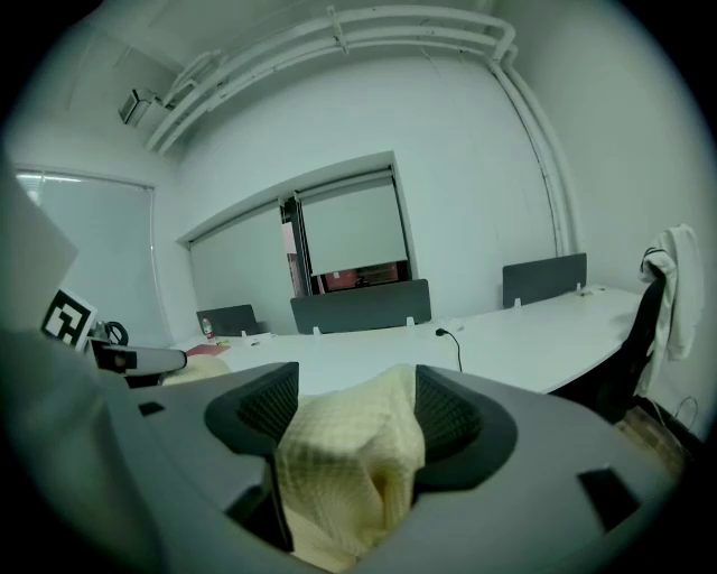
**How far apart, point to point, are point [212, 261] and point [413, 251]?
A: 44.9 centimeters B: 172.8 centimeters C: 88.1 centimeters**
B

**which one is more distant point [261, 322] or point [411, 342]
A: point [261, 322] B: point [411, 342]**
A

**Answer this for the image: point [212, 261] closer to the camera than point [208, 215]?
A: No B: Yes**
A

